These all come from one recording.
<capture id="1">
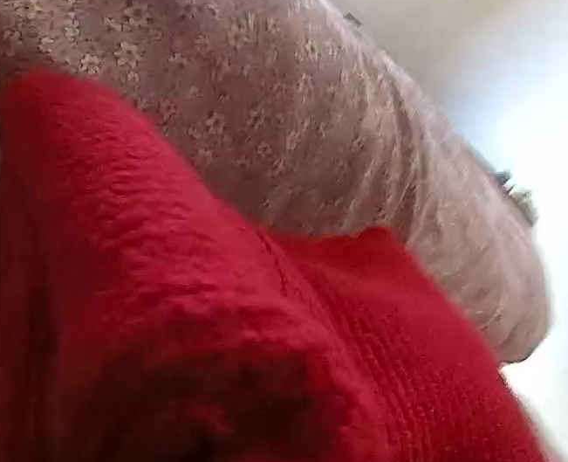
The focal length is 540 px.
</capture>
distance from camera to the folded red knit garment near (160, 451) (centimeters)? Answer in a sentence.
I'd say 7.2 centimetres.
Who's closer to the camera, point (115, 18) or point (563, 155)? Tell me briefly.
Point (115, 18).
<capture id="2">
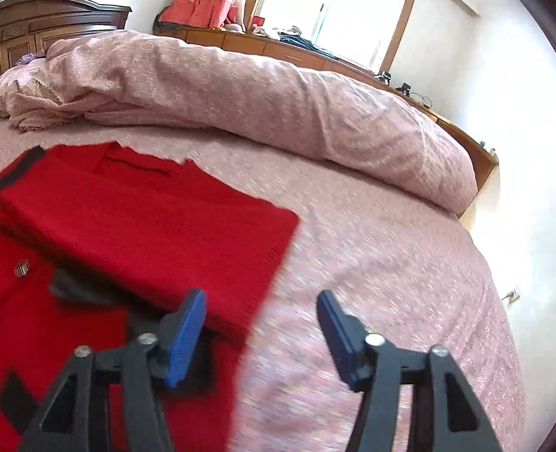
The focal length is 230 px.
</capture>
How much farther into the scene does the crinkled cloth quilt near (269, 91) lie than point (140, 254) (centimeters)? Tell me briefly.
20.0 centimetres more distance.
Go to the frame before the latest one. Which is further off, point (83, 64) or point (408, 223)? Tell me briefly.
Looks like point (408, 223).
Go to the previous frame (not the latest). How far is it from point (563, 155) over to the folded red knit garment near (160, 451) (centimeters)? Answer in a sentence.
That's roughly 206.0 centimetres.
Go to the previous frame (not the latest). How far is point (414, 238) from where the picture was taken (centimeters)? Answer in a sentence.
That's 42.3 centimetres.
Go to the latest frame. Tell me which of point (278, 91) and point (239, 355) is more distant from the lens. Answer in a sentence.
Point (278, 91) is farther.
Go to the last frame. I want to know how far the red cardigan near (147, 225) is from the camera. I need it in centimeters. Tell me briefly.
16.1 centimetres from the camera.
